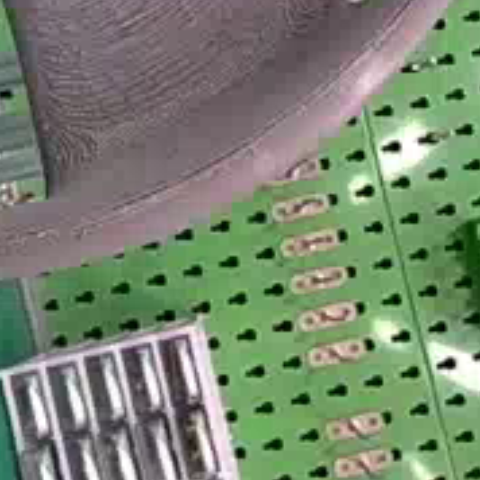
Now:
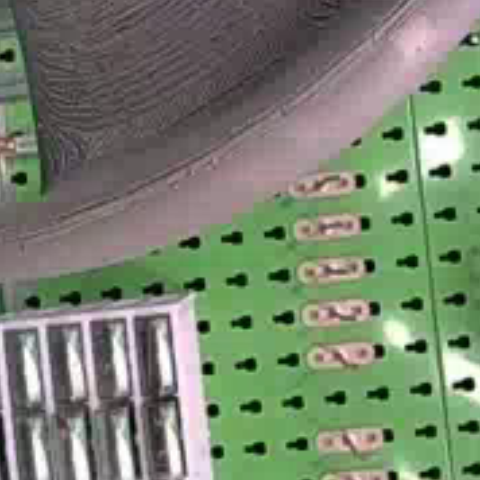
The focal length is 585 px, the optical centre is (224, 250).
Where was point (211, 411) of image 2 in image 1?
[230, 417]
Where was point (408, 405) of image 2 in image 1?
[400, 389]
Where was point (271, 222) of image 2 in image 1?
[261, 244]
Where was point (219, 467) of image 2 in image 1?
[243, 466]
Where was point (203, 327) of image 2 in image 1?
[214, 344]
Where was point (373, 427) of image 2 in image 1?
[373, 412]
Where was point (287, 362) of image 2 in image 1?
[291, 365]
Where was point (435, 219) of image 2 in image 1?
[402, 224]
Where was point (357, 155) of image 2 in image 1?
[327, 177]
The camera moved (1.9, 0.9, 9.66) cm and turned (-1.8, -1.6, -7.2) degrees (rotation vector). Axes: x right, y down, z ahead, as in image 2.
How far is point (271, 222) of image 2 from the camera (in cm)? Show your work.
Same point in image 1: (261, 244)
Lens distortion: small
Without the rotation = (261, 244) rotated by (1.8, 1.6, 7.2) degrees = (279, 231)
Disparity in y = 231 - 222 = 9 px, too small to triangulate
Depth by eye ≈ 68.2 cm
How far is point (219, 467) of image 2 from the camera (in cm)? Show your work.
Same point in image 1: (243, 466)
Lens distortion: small
Without the rotation = (243, 466) rotated by (1.8, 1.6, 7.2) degrees = (233, 447)
Disparity in y = 447 - 467 = -20 px
Pixels from centre = 447 - 250 = 197 px
Depth = (focal length * move down - pixels from centre * move ahead) / disparity = (585 * 0.9 - 197 * 9.66) / (-20) = (526.5 - 1903.02) / (-20) = -1376.52 / (-20) = 68.8 cm
